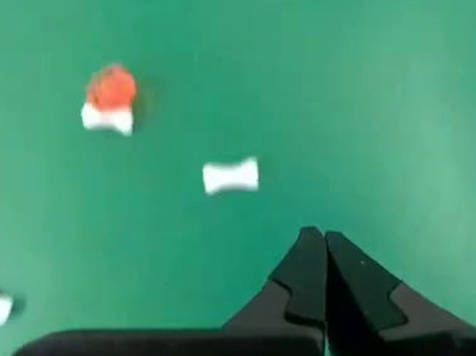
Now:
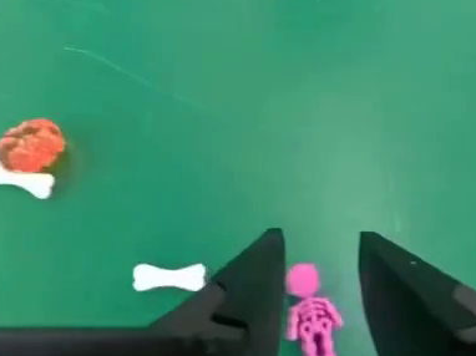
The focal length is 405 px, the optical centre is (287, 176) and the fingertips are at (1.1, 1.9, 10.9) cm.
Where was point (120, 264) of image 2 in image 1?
[194, 173]
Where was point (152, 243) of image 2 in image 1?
[215, 153]
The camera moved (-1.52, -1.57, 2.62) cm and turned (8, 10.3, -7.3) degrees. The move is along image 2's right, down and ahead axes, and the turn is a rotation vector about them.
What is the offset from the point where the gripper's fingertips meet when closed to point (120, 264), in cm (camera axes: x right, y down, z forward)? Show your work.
Match in image 1: (194, 173)
Lens distortion: small
Without the rotation = (194, 173) rotated by (-8, -10.3, 7.3) degrees = (110, 214)
Shift in y = 214 - 264 = -50 px
Pixels from centre = 214 - 176 = 38 px
Depth = (focal length * move down - pixels from centre * move ahead) / shift = (405 * (-1.57) - 38 * 2.62) / (-50) = (-635.85 - 99.56) / (-50) = -735.41 / (-50) = 14.7 cm
Right of the camera = (x - centre x) * depth / focal length = (120 - 287) * 14.7 / 405 = -6.1 cm
Down from the camera = (y - centre y) * depth / focal length = (264 - 176) * 14.7 / 405 = 3.2 cm
Offset = (right, down, depth) - fingertips = (-6.1, 3.2, 14.7) - (1.1, 1.9, 10.9) = (-7.2, 1.3, 3.8) cm
Would the fingertips close on that exact spot? no
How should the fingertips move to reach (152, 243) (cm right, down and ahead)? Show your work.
Match in image 1: (215, 153)
Lens distortion: small
Without the rotation = (215, 153) rotated by (-8, -10.3, 7.3) degrees = (137, 196)
Shift in y = 196 - 243 = -47 px
Pixels from centre = 196 - 176 = 20 px
Depth = (focal length * move down - pixels from centre * move ahead) / shift = (405 * (-1.57) - 20 * 2.62) / (-47) = (-635.85 - 52.4) / (-47) = -688.25 / (-47) = 14.6 cm
Right of the camera = (x - centre x) * depth / focal length = (152 - 287) * 14.6 / 405 = -4.9 cm
Down from the camera = (y - centre y) * depth / focal length = (243 - 176) * 14.6 / 405 = 2.4 cm
Offset = (right, down, depth) - fingertips = (-4.9, 2.4, 14.6) - (1.1, 1.9, 10.9) = (-6.0, 0.5, 3.7) cm
Would the fingertips close on that exact spot? no
